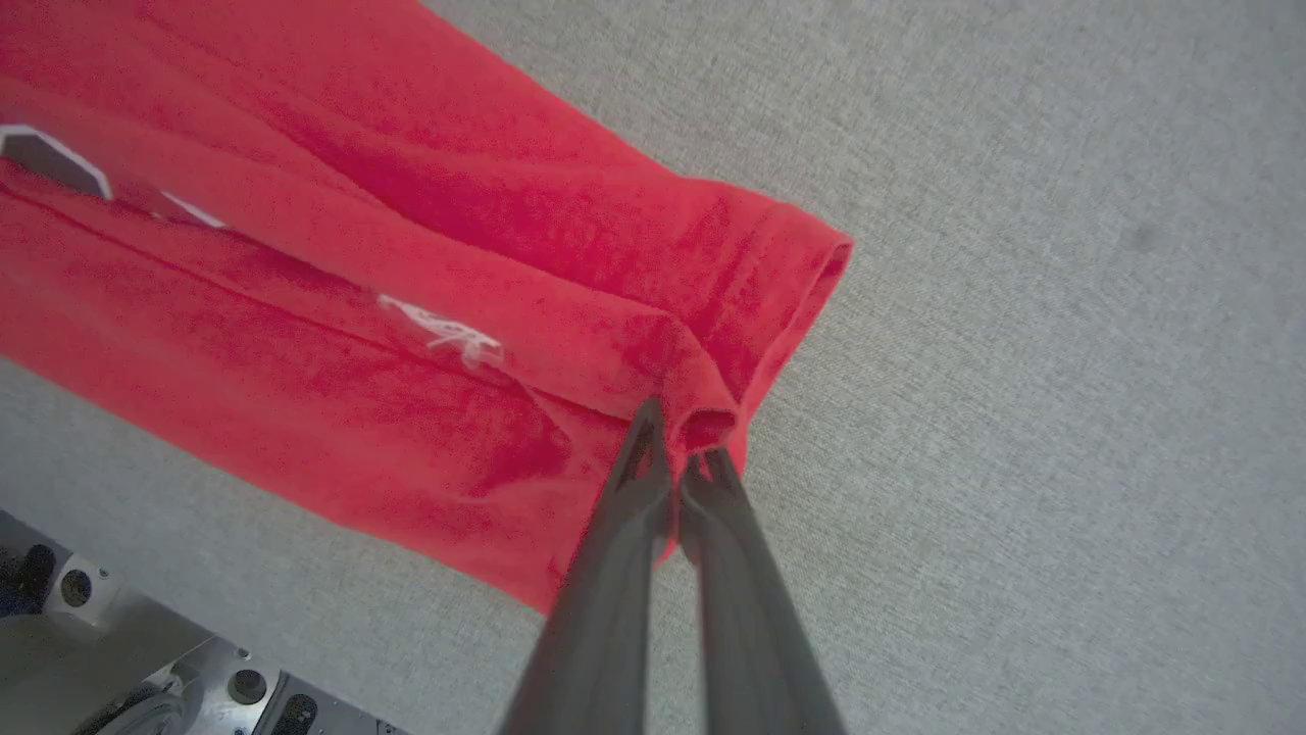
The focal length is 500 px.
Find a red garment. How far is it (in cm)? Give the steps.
Location: (401, 180)
Edge pixels: (245, 479), (474, 42)
Span in pixels = √((474 − 245)² + (479 − 42)²) = 493 px
Real span ≈ 13.7 cm
Distance from the camera = focal length × real span ÷ span in pixels = 500 × 13.7 ÷ 493 = 13.9 cm
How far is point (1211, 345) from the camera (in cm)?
15.3
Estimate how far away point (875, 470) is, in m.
0.145
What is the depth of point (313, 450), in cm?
13.8
